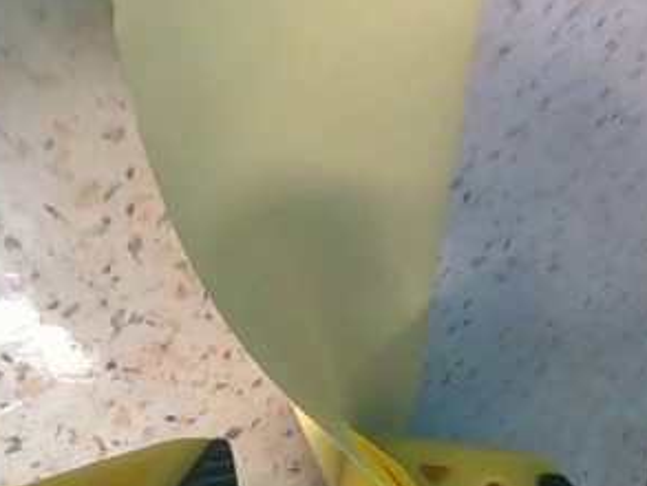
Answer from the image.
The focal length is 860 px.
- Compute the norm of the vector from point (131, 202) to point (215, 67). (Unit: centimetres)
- About 2.7 cm.
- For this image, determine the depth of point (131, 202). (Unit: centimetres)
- About 15.1 cm from the camera.
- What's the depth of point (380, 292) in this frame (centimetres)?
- The depth is 19.6 cm.
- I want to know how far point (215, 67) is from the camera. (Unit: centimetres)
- Close to 14.6 cm.
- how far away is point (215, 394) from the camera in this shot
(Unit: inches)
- Approximately 7.2 in.
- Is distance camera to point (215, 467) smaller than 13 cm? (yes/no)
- Yes
